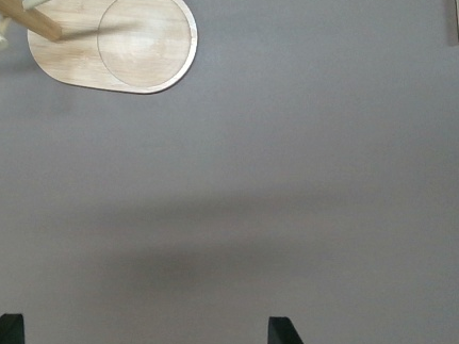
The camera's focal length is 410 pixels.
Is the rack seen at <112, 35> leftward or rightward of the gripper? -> left
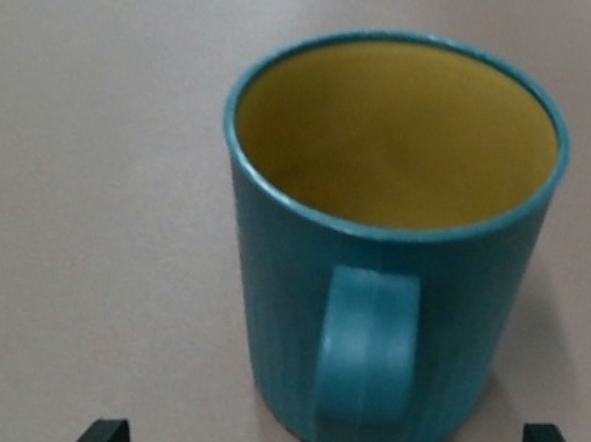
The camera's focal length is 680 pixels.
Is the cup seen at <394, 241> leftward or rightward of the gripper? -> right
